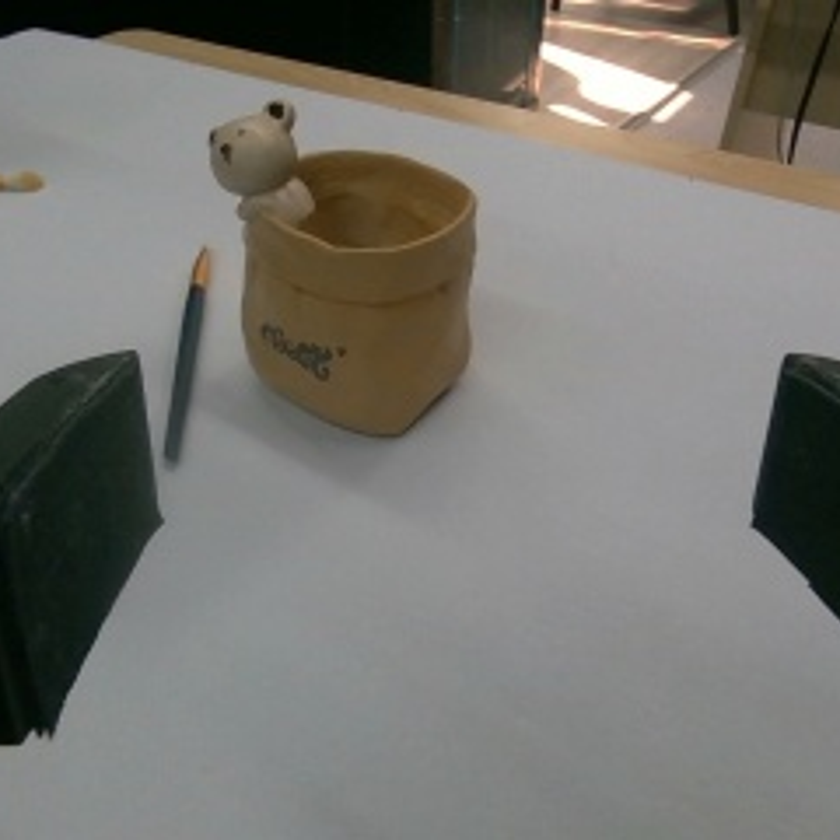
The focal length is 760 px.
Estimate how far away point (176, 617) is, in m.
0.22
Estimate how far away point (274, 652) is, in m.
0.21
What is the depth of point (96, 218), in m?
0.41
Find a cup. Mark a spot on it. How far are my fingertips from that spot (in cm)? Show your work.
Where the fingertips would meet: pixel (474, 463), depth: about 11.2 cm
Cup: pixel (365, 316), depth: about 24.0 cm
Ahead = object depth - fingertip depth = 24.0 - 11.2 = 12.8 cm
Right of the fingertips: about -2.4 cm
Down from the fingertips: about -3.9 cm
Straight-line distance = sqrt(ahead^2 + right^2 + down^2) = sqrt(12.8^2 + (-2.4)^2 + (-3.9)^2) = 13.6 cm
